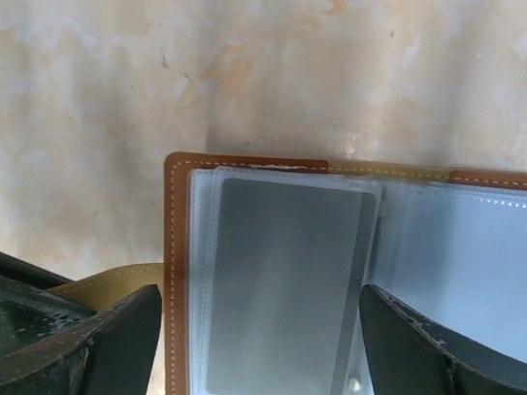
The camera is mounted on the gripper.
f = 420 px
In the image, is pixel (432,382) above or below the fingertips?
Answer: Below
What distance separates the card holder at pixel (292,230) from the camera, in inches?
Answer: 5.9 in
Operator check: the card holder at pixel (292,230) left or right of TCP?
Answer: Right
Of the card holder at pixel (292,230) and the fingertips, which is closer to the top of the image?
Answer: The card holder at pixel (292,230)
